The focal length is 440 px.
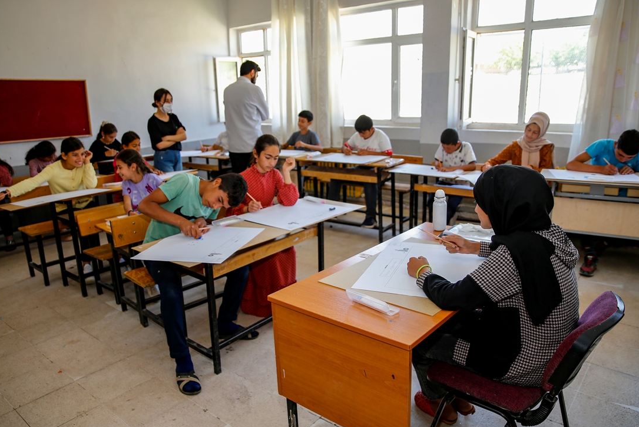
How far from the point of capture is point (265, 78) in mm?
7388

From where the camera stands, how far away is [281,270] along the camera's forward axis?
276 cm

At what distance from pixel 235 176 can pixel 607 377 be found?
2.10m

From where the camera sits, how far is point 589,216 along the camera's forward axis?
11.3 ft

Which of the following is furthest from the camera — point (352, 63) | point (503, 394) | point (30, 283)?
point (352, 63)

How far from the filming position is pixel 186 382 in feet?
6.97

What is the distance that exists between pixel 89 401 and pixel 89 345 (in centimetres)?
59

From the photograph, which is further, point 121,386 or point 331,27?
point 331,27

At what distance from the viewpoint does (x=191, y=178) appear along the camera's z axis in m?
2.38

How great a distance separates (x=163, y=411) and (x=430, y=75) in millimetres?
4616

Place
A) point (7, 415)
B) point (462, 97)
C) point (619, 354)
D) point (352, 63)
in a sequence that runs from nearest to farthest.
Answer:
point (7, 415), point (619, 354), point (462, 97), point (352, 63)

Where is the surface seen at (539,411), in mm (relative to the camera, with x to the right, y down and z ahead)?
(649, 583, 1317)

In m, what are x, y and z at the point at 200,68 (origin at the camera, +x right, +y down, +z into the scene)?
(-1.92, -2.33, 7.10)

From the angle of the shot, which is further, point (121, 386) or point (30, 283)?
point (30, 283)

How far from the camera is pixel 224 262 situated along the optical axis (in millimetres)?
2069

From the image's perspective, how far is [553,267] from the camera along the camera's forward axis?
50.0 inches

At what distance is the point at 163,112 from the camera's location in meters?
4.67

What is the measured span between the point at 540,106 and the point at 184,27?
5163mm

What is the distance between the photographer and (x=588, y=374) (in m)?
2.20

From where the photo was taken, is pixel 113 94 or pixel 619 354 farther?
pixel 113 94

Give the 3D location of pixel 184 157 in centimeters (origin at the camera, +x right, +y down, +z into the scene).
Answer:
(-217, -89, 707)

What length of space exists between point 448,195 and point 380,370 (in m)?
3.12

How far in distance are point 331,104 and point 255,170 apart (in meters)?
3.67
